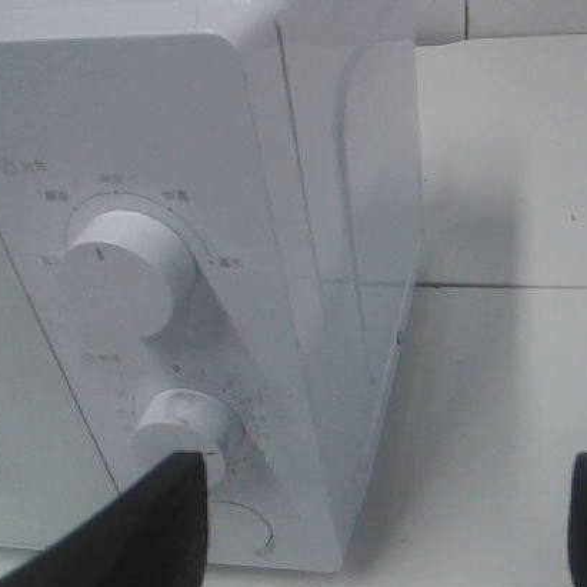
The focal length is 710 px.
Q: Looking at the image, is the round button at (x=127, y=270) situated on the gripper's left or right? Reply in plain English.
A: With the gripper as reference, the round button at (x=127, y=270) sits to the left.
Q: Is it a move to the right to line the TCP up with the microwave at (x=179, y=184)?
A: No
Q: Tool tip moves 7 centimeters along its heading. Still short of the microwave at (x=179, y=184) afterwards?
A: Yes
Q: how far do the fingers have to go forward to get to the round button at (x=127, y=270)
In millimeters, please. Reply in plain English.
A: Along where the gripper points, the separation between its tips and the round button at (x=127, y=270) is 102 millimeters.
